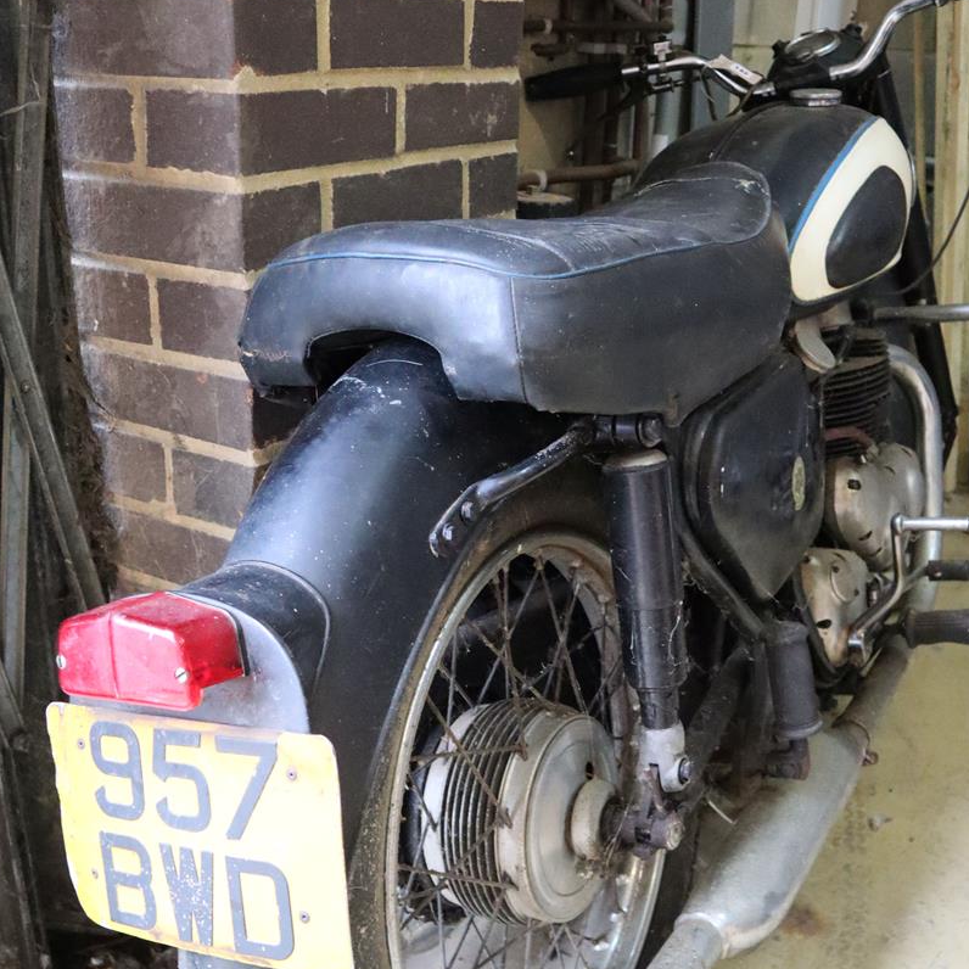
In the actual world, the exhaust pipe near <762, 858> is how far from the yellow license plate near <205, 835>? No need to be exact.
around 0.7 meters

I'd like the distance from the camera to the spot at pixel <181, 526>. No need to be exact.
around 1.7 meters

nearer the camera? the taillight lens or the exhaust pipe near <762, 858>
the taillight lens

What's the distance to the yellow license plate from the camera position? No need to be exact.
around 1.3 meters

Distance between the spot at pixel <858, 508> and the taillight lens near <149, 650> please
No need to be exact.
around 1.1 meters

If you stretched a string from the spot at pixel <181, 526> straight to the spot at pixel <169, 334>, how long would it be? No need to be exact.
around 0.2 meters

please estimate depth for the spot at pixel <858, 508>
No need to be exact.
around 2.0 meters

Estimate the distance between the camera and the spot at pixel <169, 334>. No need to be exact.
around 1.6 meters

